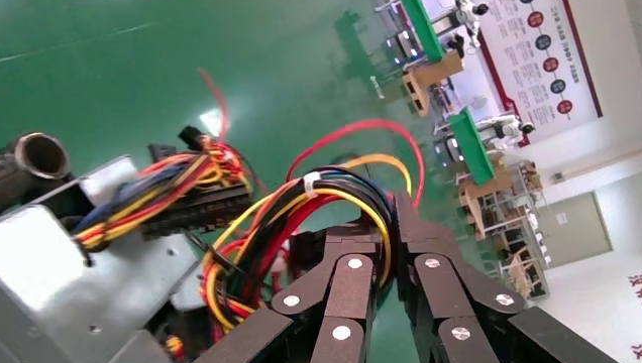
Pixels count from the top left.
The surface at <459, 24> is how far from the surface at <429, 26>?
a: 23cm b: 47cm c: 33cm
b
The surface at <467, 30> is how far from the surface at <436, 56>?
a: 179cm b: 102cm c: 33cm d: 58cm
d
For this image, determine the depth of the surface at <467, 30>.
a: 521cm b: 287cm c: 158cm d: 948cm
a
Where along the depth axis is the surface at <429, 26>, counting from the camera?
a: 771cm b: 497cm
b
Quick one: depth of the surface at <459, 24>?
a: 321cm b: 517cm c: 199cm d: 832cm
b
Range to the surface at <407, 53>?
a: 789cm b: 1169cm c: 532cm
c
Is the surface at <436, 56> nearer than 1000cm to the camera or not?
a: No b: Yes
b
